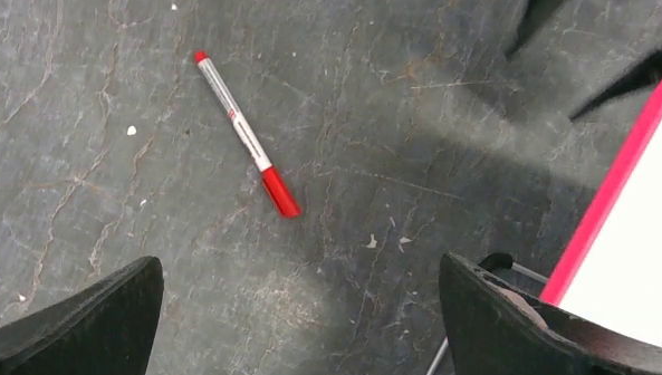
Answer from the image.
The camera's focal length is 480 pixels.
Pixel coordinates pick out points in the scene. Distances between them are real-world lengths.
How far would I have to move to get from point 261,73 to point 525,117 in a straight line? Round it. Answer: approximately 20 centimeters
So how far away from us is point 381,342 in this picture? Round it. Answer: approximately 38 centimeters
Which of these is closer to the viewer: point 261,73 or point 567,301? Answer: point 567,301
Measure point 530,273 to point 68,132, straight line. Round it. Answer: approximately 37 centimeters
